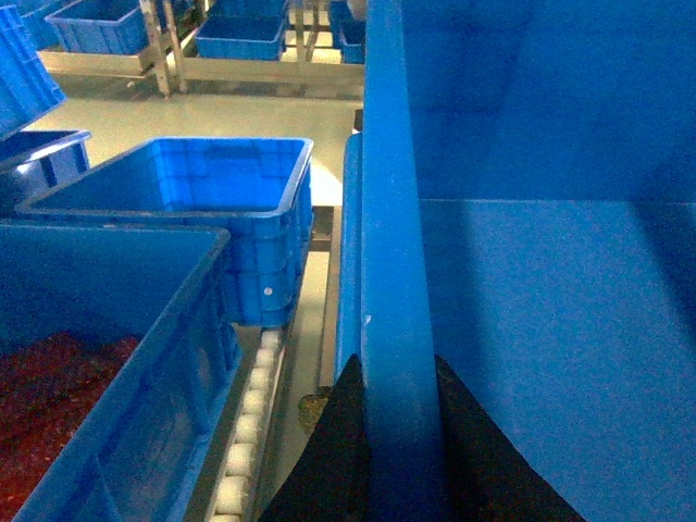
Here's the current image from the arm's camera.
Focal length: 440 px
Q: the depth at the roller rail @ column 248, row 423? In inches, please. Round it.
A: 18 in.
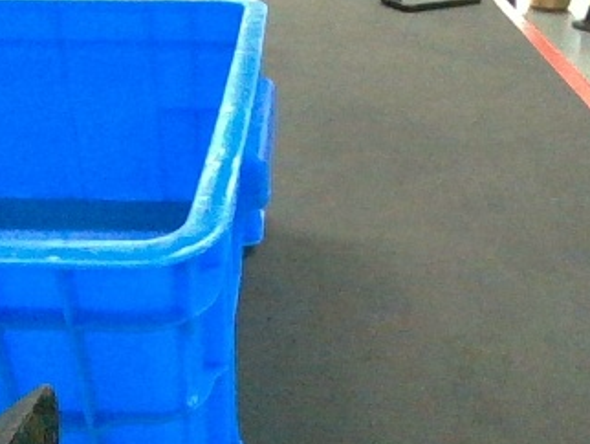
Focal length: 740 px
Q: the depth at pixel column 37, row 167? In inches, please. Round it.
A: 22 in.
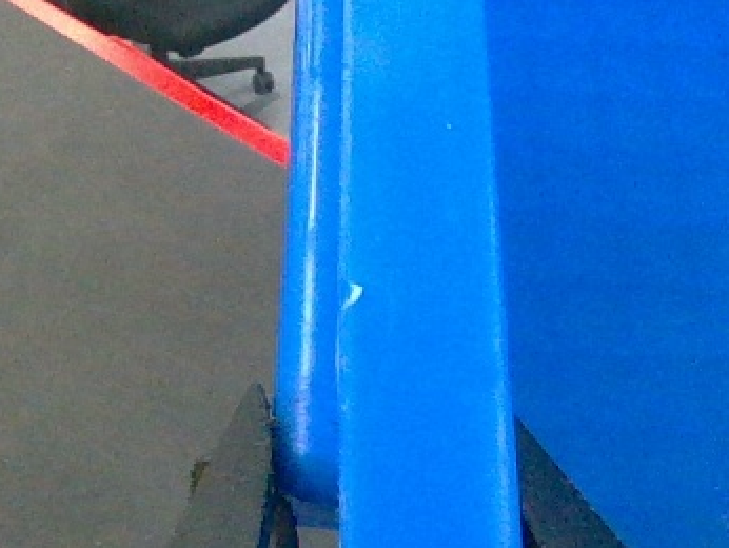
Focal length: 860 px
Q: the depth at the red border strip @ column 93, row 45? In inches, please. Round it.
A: 31 in.
